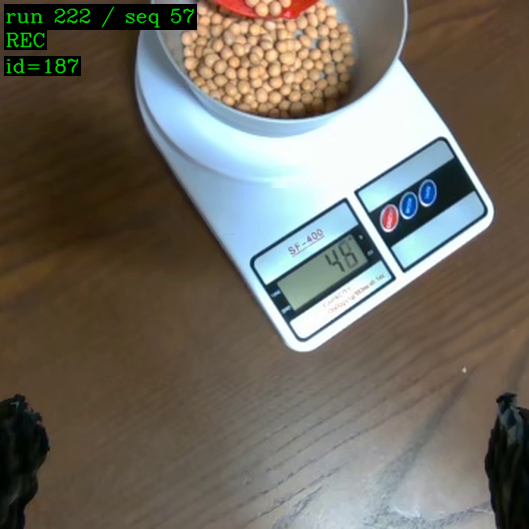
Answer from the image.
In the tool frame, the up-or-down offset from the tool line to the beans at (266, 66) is 5.6 cm up.
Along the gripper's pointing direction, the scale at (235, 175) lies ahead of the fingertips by 18.1 cm.
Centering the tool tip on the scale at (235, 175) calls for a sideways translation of 1.8 cm left.
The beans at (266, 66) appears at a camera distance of 24.7 cm.
